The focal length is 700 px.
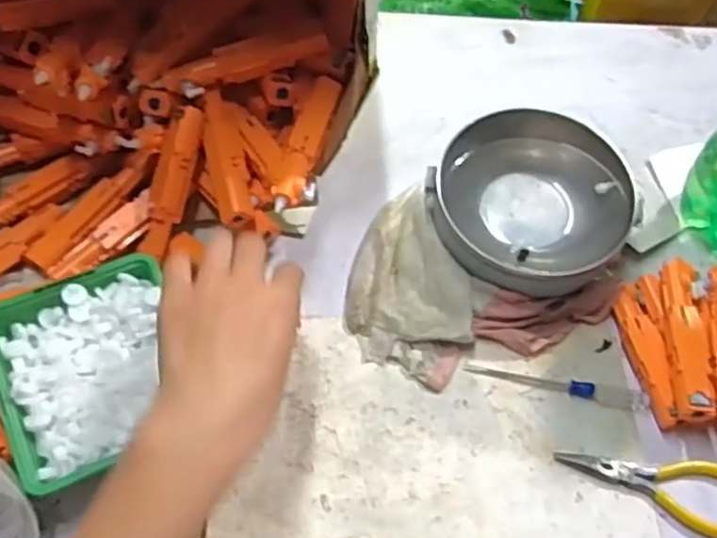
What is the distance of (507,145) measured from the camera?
50.5cm

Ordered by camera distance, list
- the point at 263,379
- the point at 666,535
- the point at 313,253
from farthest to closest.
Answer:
the point at 313,253, the point at 666,535, the point at 263,379

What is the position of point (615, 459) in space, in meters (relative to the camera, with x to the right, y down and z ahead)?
(0.171, 0.126, 0.452)

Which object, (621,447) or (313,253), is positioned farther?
(313,253)

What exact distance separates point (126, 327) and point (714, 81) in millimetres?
588

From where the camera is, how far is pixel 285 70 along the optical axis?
53.1 cm

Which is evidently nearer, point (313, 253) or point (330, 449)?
point (330, 449)

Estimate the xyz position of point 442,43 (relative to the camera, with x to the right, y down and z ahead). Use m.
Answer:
(0.086, -0.224, 0.709)

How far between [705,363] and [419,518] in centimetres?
21.9

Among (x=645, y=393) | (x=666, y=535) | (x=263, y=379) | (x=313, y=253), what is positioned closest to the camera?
(x=263, y=379)

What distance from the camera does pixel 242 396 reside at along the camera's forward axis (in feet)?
1.12

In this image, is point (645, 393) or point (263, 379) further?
point (645, 393)

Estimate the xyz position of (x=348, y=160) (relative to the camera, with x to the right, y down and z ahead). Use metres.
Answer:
(-0.007, -0.092, 0.610)

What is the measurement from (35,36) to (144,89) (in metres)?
0.08

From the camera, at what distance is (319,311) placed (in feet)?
1.69

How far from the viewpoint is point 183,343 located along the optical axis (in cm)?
35.1

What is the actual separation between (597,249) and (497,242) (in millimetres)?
72

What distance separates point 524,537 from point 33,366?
30.8cm

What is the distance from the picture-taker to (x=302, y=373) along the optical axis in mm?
481

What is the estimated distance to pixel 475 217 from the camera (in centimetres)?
52.0

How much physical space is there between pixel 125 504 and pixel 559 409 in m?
0.29

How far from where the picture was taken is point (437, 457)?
17.70 inches

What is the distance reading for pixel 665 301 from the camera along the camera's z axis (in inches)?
19.49
